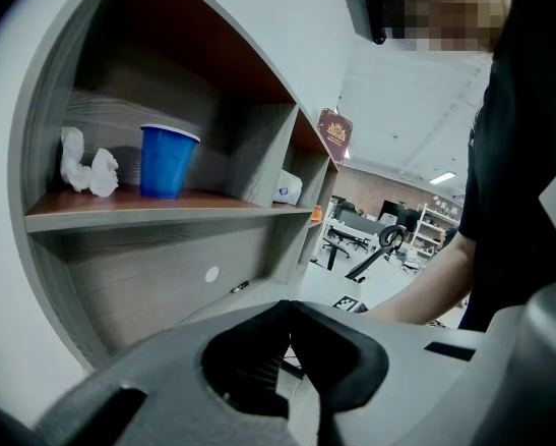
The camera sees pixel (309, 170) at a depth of 553 millimeters.
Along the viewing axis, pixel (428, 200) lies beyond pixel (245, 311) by 3336 millimeters.
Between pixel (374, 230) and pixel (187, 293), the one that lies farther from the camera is pixel (374, 230).
